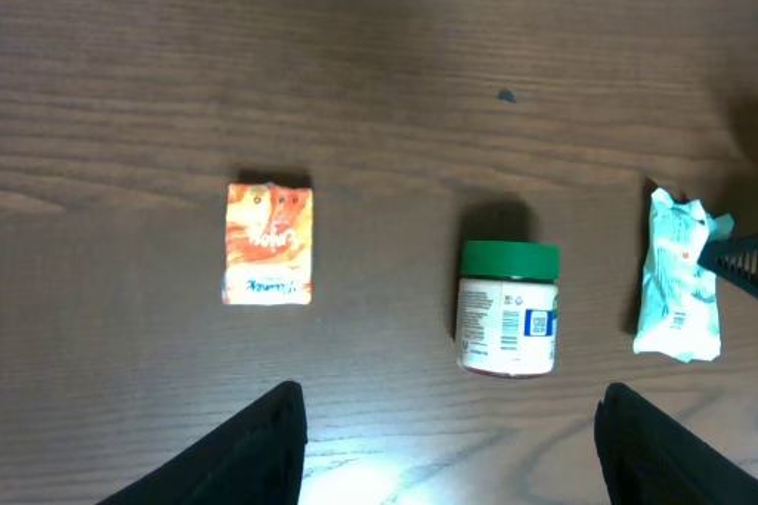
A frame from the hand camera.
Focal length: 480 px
Need the orange packet's length. Measure in cm. Just the number.
Answer: 7.3
teleop here, will the orange packet fit between the pads at 3.8 cm open? (yes/no)
Answer: no
To grasp the jar, what opening width is needed? Measure in cm. Just the number.
Answer: 6.3
When you look at this photo, can you tell me which of the two, the orange packet or the white pack, is positioned farther away from the camera that took it?
Answer: white pack
